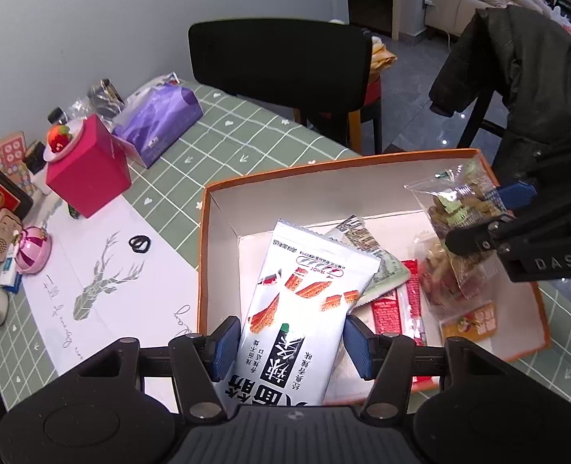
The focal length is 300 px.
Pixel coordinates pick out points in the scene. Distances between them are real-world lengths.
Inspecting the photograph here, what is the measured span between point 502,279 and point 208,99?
22.86 inches

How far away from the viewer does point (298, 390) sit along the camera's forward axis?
13.1 centimetres

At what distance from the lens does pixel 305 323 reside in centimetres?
14.1

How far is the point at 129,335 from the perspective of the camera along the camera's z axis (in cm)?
34.9

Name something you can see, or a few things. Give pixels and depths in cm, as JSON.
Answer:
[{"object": "red cube box", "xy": [87, 171], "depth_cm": 40.3}, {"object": "white deer-print runner", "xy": [104, 272], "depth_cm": 40.4}, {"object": "bag", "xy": [459, 211], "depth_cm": 16.7}, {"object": "purple tissue pack", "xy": [160, 114], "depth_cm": 46.4}, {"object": "white snack packet", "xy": [306, 288], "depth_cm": 14.8}, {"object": "black chair", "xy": [277, 58], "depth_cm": 51.1}]

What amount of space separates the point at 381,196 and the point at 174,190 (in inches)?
12.16

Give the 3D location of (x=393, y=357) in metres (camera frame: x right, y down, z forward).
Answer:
(0.033, 0.039, 0.084)

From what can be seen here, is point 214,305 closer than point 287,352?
No

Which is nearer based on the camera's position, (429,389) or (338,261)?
(338,261)

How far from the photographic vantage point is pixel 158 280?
1.247 feet

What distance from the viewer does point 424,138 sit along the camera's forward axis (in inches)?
53.11

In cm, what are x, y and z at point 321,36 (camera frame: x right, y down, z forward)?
(5.9, -33.8, 44.1)

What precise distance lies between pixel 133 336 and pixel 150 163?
0.960ft

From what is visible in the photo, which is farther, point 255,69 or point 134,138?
point 255,69

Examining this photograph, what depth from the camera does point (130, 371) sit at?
72mm

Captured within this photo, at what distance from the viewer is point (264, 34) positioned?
1.622 feet

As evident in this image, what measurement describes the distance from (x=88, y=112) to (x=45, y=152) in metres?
0.198

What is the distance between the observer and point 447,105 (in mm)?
662
